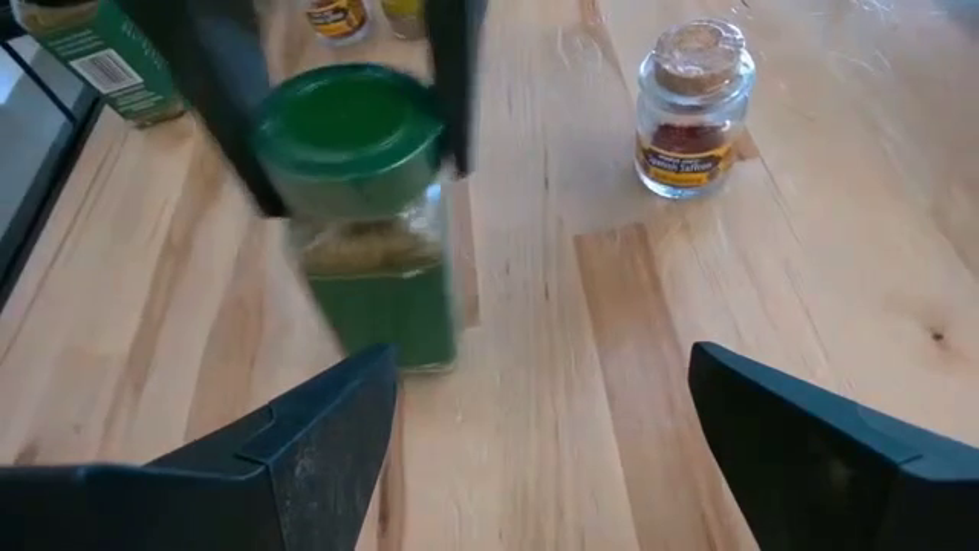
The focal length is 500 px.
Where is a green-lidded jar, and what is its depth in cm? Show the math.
Location: (348, 129)
Edges: (291, 223), (445, 214)
Span in the image = sqrt((445 - 291)^2 + (223 - 214)^2) = 154 px
True span: about 3.7 cm
Distance = focal length * true span / span in the image = 500 * 3.7 / 154 = 12.0 cm
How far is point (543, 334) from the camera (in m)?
0.197
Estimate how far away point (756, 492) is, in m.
0.083
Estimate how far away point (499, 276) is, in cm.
21.4
